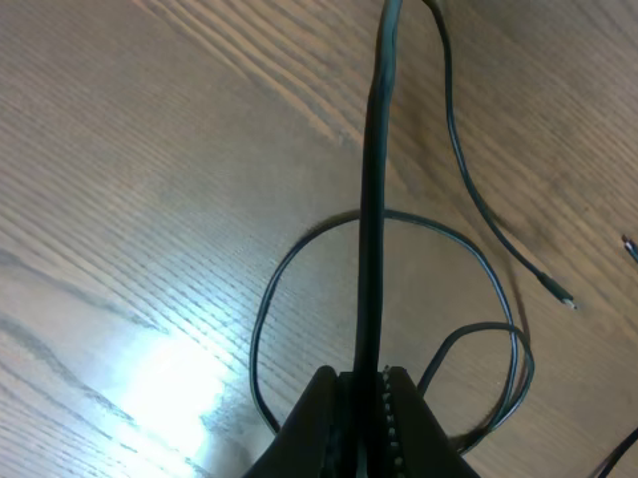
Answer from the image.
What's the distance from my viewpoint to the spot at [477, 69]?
Around 31.2 centimetres
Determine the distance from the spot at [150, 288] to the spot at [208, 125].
Around 12.2 centimetres
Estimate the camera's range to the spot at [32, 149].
Around 31.1 centimetres
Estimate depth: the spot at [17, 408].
Around 32.3 centimetres
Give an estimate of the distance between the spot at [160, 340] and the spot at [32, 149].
Around 15.6 centimetres
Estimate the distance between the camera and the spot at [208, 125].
Around 31.2 centimetres
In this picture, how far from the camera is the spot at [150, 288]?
Around 31.9 centimetres
